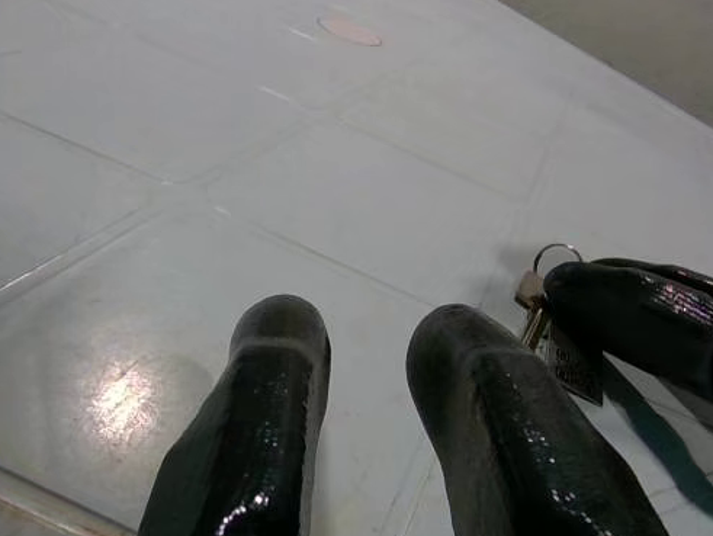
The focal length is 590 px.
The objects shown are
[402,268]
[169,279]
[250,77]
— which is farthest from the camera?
[250,77]

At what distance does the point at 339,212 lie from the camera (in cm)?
20.5

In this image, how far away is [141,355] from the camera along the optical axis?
12.7 centimetres

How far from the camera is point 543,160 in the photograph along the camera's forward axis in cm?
32.6

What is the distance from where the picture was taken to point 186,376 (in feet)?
0.417

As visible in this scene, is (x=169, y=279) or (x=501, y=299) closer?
(x=169, y=279)

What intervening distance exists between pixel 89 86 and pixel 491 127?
0.218m

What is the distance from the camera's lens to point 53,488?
0.098 m

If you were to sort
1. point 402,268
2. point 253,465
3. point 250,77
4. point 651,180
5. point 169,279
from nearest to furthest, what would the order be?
point 253,465, point 169,279, point 402,268, point 250,77, point 651,180

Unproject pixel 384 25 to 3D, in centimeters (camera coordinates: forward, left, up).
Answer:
(45.7, -2.1, 18.8)

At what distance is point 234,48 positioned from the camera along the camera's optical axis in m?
0.301

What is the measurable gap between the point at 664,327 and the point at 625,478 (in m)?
0.123

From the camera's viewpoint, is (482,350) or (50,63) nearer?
(482,350)

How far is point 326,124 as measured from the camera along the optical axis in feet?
0.859

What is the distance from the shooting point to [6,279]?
130mm

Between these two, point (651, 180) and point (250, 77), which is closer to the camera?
point (250, 77)

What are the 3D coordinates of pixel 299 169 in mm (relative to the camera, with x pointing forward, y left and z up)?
(220, 21, 37)

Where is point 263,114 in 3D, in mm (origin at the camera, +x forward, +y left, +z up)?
(249, 40, 66)

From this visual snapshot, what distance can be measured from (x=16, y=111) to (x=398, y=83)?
0.220 meters

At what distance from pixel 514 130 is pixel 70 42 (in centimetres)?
24.1

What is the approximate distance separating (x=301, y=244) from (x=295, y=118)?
9.6 cm

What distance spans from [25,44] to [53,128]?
2.65 inches

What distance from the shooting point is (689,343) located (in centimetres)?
16.4
